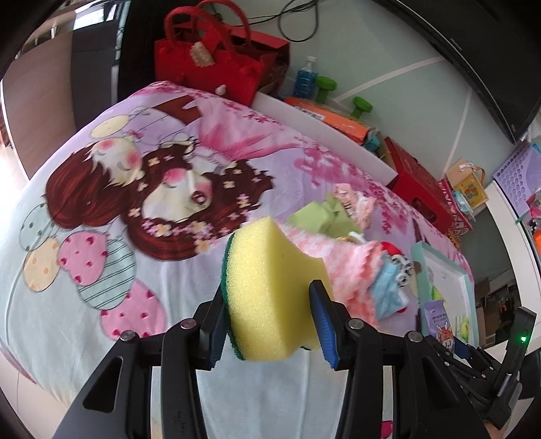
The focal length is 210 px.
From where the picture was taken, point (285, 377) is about 6.6 in away.
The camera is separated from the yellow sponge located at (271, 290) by 3.5 in.
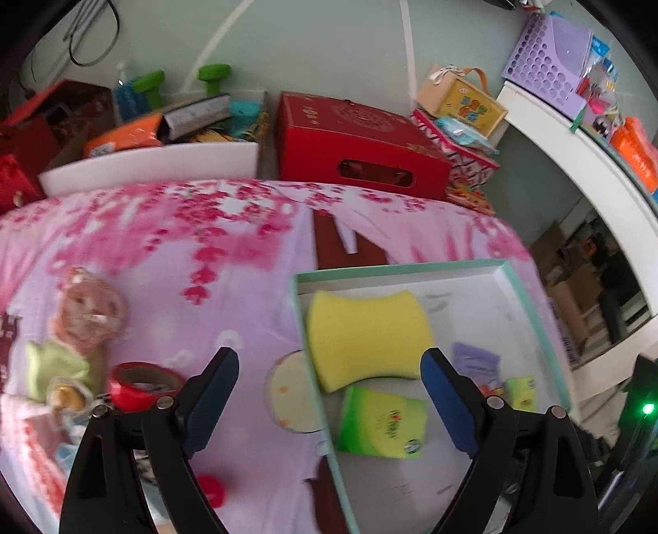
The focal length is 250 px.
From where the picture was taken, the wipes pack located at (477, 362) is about 8.2 in away.
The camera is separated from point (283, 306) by 8.4 in.
